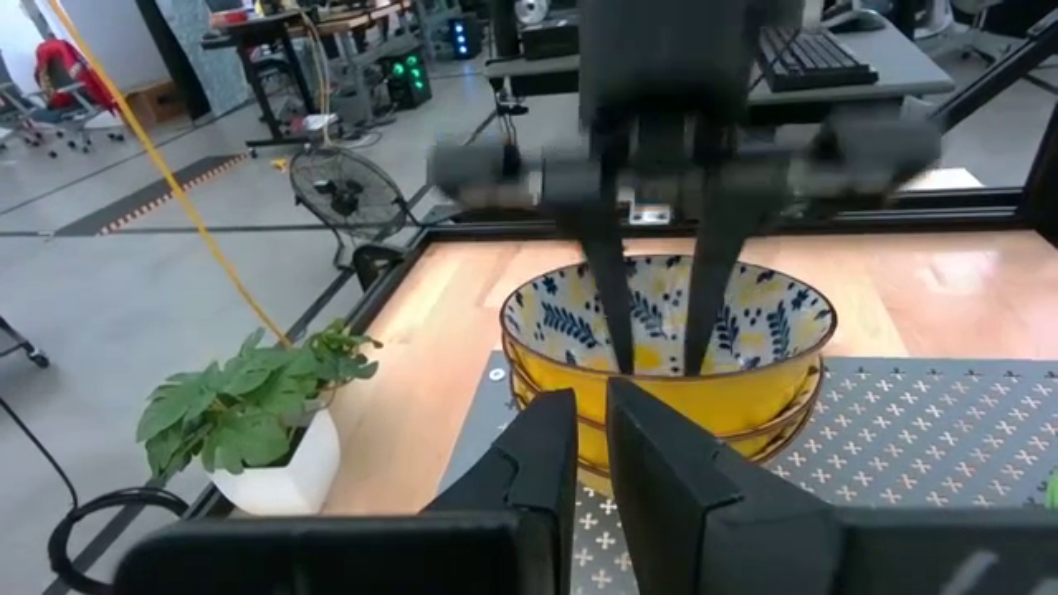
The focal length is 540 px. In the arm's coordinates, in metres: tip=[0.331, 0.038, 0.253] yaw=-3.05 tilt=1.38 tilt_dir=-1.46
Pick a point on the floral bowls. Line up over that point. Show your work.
Floral bowls: at (667, 356)
Where the gripper would land: below the image
Error right in the image ≈ 0.041 m
Error up in the image ≈ 0.116 m
Image right, in the arm's axes = (cos(yaw), sin(yaw)) = (cos(-3.05), sin(-3.05)) = (-0.996, -0.091)
Image up, in the arm's axes = (-sin(yaw), cos(yaw)) = (0.091, -0.996)
Move = error right × image right + error up × image up = 0.041 × (-0.996, -0.091) + 0.116 × (0.091, -0.996) = (-0.030, -0.119) m
New position = tip + move = (0.331, 0.038) + (-0.030, -0.119) = (0.301, -0.081) m
Length of the move = √((-0.030)² + (-0.119)²) = 0.123 m
Already lined up (within 0.02 m)? 0.123 ≥ 0.02, so no
